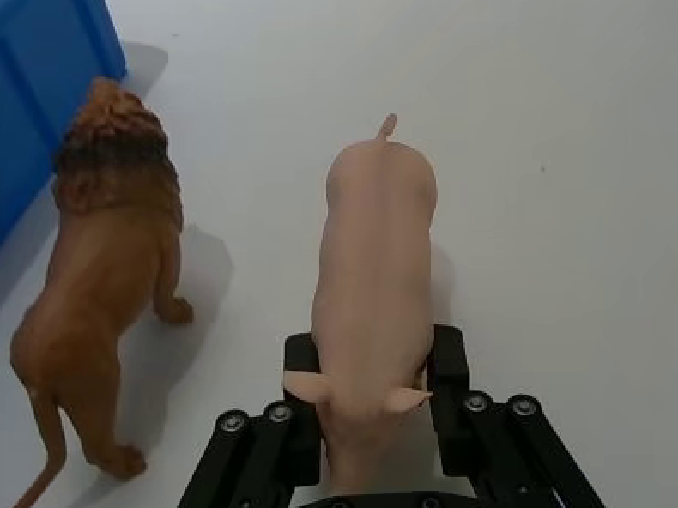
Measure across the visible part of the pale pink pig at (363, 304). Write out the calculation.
Real span ~ 2.9 cm
Opposite edges: (314, 296), (432, 316)
Span in pixels = sqrt((432 - 314)**2 + (316 - 296)**2) = 120 px
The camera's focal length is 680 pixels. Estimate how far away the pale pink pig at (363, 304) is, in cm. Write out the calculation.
Depth = focal length * real span / span in pixels = 680 * 2.9 / 120 = 16.4 cm
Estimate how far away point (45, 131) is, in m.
0.25
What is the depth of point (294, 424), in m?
0.15
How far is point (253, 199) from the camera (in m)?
0.25
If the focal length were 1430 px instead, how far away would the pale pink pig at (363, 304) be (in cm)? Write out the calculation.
Depth = focal length * real span / span in pixels = 1430 * 2.9 / 120 = 34.6 cm
